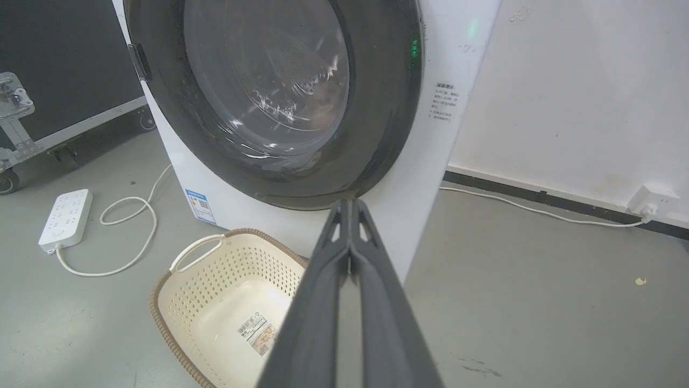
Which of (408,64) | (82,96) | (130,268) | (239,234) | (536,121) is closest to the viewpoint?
(408,64)

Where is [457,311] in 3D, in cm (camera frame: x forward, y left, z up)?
(61.2, -26.8, -28.1)

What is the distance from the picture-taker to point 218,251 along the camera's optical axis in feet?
1.837

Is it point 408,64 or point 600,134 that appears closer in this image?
point 408,64

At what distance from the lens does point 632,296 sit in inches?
25.19

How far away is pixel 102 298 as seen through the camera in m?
0.592

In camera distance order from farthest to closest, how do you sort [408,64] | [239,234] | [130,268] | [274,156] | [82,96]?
1. [82,96]
2. [130,268]
3. [239,234]
4. [274,156]
5. [408,64]

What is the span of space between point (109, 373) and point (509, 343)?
818 mm

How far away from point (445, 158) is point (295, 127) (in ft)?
0.896

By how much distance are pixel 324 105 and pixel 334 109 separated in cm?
2.1

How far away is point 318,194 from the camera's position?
18.01 inches

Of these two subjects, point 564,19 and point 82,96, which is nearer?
point 564,19

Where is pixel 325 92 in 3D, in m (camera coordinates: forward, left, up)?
(0.427, 0.028, 0.161)

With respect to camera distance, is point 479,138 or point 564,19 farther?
point 479,138

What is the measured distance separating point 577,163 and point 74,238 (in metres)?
1.500

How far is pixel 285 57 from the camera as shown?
16.65 inches

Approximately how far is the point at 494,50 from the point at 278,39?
2.053ft

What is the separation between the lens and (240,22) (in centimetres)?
41.2

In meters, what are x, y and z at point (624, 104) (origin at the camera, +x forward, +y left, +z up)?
(0.673, -0.765, 0.236)

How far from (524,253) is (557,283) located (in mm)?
106

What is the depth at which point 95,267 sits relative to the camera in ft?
2.147

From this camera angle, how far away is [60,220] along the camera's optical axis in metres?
0.736

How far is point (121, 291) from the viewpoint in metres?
0.607
